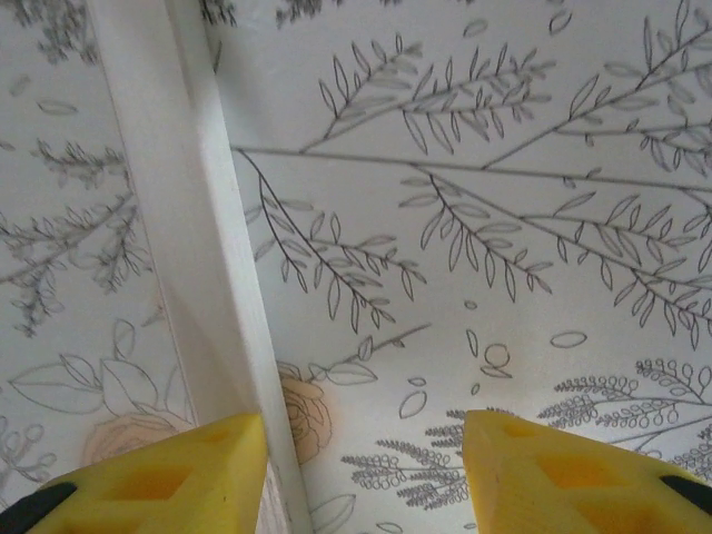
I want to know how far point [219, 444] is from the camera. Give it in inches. approx. 3.0 in
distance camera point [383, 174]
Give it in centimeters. approx. 9.6 cm
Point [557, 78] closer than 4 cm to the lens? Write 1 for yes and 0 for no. 0
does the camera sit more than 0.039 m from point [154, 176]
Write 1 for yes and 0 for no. 1
